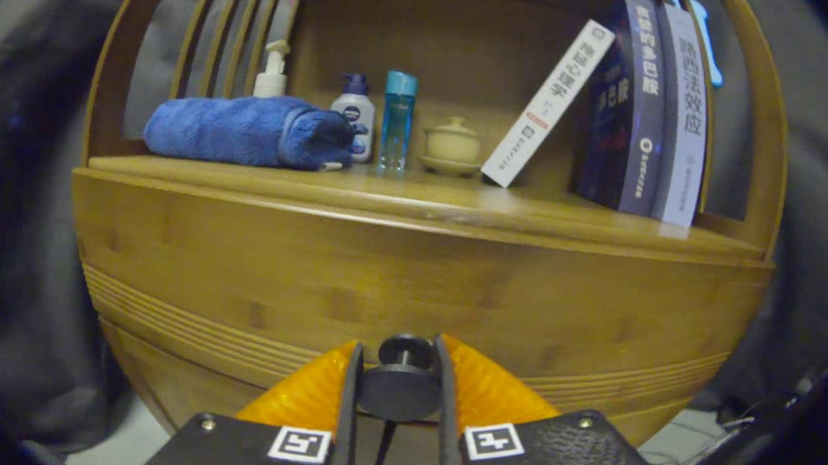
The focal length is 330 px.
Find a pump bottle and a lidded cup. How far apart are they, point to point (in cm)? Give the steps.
Pump bottle: at (271, 70), depth ≈ 38.2 cm
Lidded cup: at (452, 146), depth ≈ 37.1 cm
Offset in the image plane ≈ 27.2 cm
Depth offset = 38.2 − 37.1 = 1.1 cm
Distance = √(offset in the image plane² + depth offset²) = √(27.2² + 1.1²) = 27.2 cm
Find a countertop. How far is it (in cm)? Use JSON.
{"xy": [456, 205], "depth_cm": 15.7}
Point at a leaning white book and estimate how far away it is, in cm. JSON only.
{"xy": [549, 102], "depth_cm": 28.8}
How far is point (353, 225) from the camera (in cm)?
14.8
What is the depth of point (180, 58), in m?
0.243
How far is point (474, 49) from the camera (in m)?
0.435
